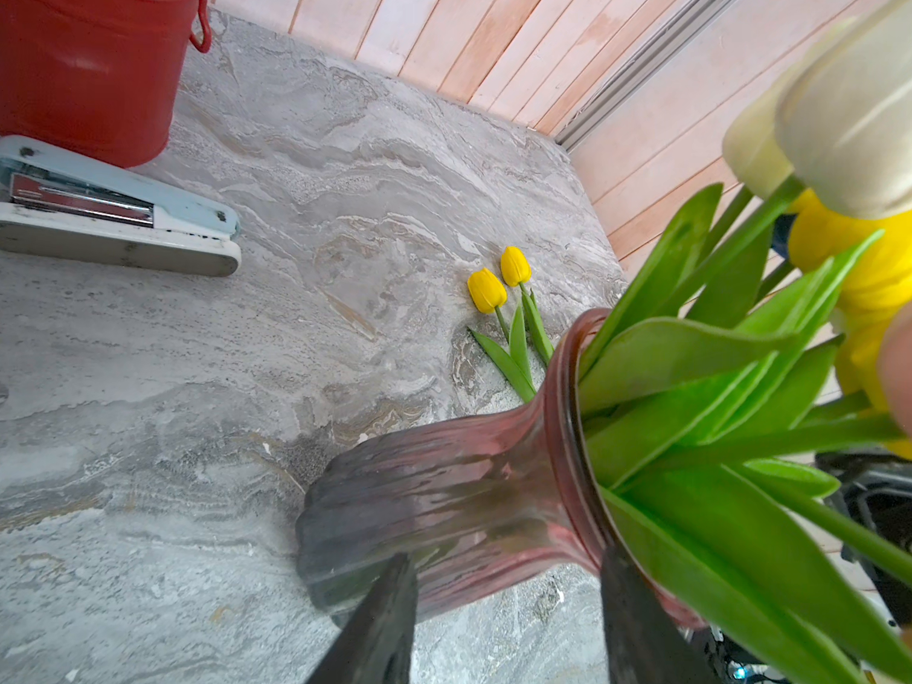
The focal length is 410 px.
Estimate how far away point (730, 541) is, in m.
0.088
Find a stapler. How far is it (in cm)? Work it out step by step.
Position in the image: (87, 210)
Edges: (102, 263), (121, 169)
Size in the image = sqrt((121 - 102)^2 + (263 - 169)^2) = 96 px
True size ≈ 5.0 cm
Distance from the camera = focal length * true size / size in the image = 410 * 5.0 / 96 = 21.4 cm
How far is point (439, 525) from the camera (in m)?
0.165
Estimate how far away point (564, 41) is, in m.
0.598
